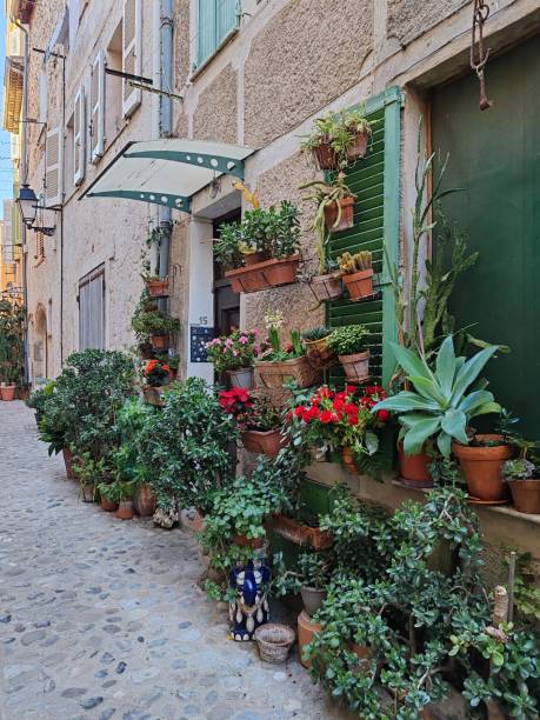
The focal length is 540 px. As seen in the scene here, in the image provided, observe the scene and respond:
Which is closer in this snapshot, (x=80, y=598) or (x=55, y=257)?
(x=80, y=598)

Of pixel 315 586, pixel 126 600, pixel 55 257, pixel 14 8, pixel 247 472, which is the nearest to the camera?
pixel 315 586

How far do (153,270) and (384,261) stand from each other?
3.27 metres

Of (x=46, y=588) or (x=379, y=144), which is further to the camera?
(x=46, y=588)

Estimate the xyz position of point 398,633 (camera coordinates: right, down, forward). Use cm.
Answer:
(51, 108, 213)

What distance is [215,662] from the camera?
8.15ft

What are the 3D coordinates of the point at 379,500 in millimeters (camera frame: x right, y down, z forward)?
(535, 687, 2633)

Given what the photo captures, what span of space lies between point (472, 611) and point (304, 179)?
7.88 ft

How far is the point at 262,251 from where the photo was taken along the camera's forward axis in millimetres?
3107

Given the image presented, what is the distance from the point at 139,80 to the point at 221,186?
6.30 ft

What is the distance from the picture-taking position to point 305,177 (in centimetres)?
318

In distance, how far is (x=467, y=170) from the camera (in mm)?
2359

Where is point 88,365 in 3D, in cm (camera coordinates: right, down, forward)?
(-187, 5, 556)

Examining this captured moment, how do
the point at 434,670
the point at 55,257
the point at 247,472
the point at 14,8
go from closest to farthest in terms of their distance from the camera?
the point at 434,670 → the point at 247,472 → the point at 55,257 → the point at 14,8

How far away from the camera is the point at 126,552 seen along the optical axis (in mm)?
3850

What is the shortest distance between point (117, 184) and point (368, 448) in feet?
10.1

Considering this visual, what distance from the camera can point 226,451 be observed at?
10.6 ft

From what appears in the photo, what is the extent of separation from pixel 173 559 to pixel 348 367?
6.88ft

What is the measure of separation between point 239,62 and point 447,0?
1992 mm

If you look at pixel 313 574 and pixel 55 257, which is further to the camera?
pixel 55 257

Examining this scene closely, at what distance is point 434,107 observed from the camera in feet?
8.30

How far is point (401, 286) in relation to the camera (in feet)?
8.13

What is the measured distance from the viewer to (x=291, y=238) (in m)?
3.01
